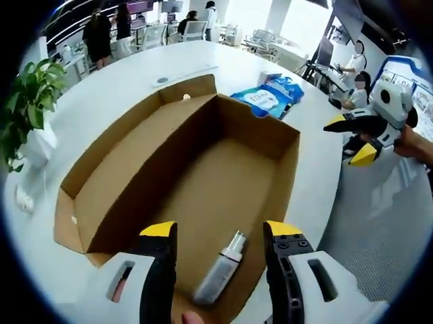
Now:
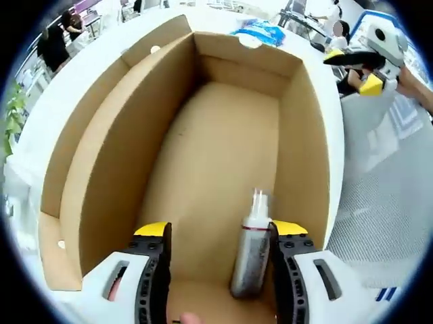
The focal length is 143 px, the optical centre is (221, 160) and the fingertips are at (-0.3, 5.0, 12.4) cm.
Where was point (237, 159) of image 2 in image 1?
[230, 206]
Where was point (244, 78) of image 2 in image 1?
[252, 140]
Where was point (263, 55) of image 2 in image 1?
[267, 124]
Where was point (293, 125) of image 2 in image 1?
[277, 190]
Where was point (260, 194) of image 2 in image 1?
[240, 235]
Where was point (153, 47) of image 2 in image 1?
[185, 95]
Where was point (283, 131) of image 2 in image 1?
[271, 191]
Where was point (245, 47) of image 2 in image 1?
[254, 116]
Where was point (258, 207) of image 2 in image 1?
[235, 243]
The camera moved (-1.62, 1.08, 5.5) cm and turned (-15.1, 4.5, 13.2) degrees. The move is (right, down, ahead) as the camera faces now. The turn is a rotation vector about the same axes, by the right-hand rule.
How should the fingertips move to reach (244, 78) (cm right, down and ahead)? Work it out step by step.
In image 1: (252, 140)
Lens distortion: too large to triangulate
Estimated depth ≈ 19.1 cm
Right of the camera ≈ 3.5 cm
Down from the camera ≈ -12.6 cm
Offset = (right, down, depth) − fingertips = (3.5, -12.6, 19.1) − (-0.3, 5.0, 12.4) = (3.8, -17.6, 6.7) cm
Would the fingertips close on that exact spot? no
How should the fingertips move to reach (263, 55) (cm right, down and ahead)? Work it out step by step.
In image 1: (267, 124)
Lens distortion: too large to triangulate
Estimated depth ≈ 14.4 cm
Right of the camera ≈ 5.5 cm
Down from the camera ≈ -13.9 cm
Offset = (right, down, depth) − fingertips = (5.5, -13.9, 14.4) − (-0.3, 5.0, 12.4) = (5.8, -18.9, 2.0) cm
Would the fingertips close on that exact spot? no
